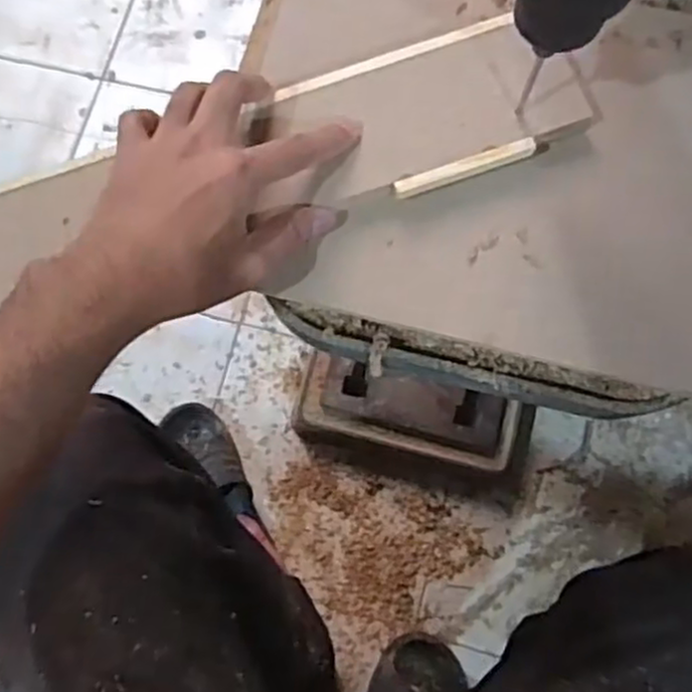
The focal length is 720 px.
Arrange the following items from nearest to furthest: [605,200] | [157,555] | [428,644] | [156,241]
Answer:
[156,241], [605,200], [157,555], [428,644]

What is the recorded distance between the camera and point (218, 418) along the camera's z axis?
0.876 metres

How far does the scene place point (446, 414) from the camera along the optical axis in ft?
2.782

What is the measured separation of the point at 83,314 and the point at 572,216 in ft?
0.809

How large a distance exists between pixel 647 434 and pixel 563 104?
60.5cm

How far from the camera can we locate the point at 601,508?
2.850 feet

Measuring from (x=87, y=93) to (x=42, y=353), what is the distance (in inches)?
33.35

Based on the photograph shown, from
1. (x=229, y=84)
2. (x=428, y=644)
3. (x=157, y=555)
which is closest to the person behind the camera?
(x=229, y=84)

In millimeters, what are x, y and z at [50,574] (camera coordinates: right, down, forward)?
(-186, 143, 435)

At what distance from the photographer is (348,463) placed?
0.882 meters

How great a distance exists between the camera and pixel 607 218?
1.248 feet

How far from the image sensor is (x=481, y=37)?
396 mm

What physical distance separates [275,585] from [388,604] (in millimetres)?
242

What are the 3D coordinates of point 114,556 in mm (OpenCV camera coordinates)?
(-147, 134, 446)

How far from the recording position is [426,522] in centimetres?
85.9

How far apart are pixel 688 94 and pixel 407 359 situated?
0.203 metres

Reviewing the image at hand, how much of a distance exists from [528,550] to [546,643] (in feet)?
1.086

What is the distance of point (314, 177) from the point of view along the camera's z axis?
377mm

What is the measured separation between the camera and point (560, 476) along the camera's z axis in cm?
87.9

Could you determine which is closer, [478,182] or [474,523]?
[478,182]

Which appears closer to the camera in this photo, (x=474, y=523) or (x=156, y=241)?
(x=156, y=241)

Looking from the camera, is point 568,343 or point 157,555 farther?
point 157,555

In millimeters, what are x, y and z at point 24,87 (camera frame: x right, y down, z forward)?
(-469, -376, 1018)
